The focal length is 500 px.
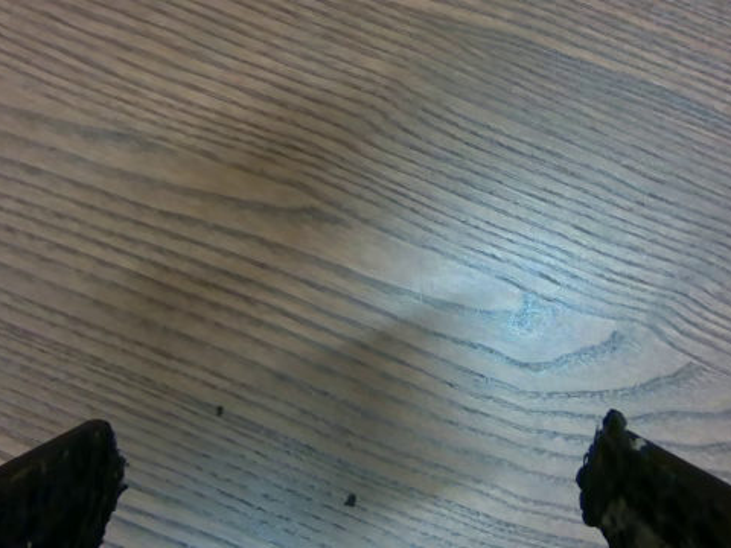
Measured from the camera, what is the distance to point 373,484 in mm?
183

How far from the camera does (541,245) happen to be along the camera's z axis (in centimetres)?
18.5

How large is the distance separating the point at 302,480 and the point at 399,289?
0.261 ft

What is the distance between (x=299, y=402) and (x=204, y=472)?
4.4 centimetres

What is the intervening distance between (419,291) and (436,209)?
0.031 meters

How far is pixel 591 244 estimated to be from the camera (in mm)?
185

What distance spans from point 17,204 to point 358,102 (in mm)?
134

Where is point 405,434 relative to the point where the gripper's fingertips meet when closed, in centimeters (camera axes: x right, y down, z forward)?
(1.6, 2.6, 8.9)

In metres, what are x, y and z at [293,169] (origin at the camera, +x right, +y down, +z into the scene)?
(-0.027, -0.039, 0.185)

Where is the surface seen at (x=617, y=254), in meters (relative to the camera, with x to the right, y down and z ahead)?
(0.095, -0.007, 0.185)

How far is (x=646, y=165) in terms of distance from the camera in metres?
0.186

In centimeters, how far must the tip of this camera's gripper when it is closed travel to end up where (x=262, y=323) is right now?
9.8

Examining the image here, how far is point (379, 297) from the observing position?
0.184 meters

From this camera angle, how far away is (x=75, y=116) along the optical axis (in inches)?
7.29

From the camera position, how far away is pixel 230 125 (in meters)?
0.185

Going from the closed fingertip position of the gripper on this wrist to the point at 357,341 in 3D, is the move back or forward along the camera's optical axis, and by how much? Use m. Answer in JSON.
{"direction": "forward", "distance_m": 0.089}

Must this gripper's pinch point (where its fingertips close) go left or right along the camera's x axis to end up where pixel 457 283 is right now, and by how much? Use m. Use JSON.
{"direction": "right", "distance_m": 0.036}

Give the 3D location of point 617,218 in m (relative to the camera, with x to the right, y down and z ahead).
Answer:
(0.095, -0.021, 0.185)

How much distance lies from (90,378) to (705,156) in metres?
0.246

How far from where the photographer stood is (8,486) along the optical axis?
0.221 ft

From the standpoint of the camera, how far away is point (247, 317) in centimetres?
18.4

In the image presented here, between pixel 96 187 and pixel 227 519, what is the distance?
134 millimetres
